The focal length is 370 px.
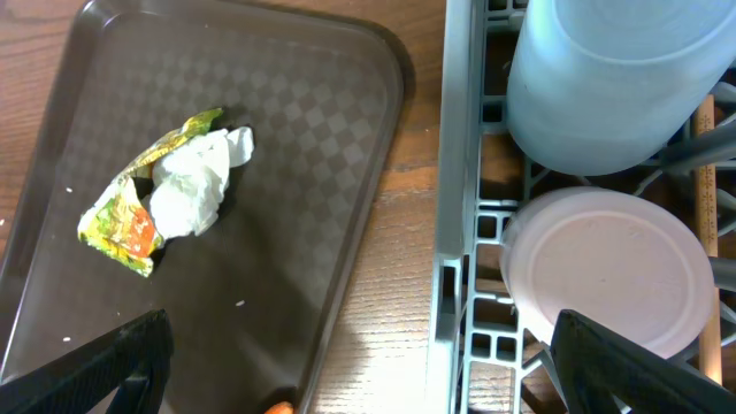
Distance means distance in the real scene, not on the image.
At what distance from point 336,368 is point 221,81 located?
0.745ft

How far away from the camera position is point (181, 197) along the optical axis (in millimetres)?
274

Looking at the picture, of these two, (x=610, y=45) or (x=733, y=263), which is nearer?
(x=610, y=45)

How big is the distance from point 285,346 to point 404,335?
0.084 meters

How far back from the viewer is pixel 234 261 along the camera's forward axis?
10.74 inches

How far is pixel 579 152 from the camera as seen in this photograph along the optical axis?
154 mm

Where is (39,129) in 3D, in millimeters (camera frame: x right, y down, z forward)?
(-295, -69, 335)

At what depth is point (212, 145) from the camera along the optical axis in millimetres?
273

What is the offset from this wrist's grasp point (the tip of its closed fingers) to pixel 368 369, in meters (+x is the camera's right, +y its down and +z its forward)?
(0.003, 0.073, 0.150)

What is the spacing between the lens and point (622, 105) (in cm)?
11.7

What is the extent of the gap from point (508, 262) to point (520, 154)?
4.32 inches

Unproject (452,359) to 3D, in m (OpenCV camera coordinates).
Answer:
(0.033, 0.057, 0.138)

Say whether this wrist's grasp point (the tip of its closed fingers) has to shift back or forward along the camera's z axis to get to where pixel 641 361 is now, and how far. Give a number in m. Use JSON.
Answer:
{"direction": "back", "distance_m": 0.030}

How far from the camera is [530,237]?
0.128m

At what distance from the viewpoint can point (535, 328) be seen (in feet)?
0.311

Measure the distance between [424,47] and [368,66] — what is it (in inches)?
1.55

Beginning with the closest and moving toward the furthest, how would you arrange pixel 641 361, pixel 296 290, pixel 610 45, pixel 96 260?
pixel 641 361 < pixel 610 45 < pixel 296 290 < pixel 96 260

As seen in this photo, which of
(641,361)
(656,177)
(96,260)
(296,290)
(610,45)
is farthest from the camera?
(96,260)

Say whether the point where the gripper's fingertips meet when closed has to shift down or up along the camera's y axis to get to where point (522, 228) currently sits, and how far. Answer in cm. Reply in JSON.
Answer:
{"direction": "up", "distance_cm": 2.7}

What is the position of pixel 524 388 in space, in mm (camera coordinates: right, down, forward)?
(93, 106, 215)

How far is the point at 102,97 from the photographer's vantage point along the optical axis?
12.48 inches

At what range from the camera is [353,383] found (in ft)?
0.811

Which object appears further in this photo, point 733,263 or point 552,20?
point 733,263

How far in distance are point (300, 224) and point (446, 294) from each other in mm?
144

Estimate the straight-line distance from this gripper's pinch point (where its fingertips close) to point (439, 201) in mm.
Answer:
65

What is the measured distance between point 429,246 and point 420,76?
11.2cm

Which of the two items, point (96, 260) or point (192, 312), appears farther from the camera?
point (96, 260)
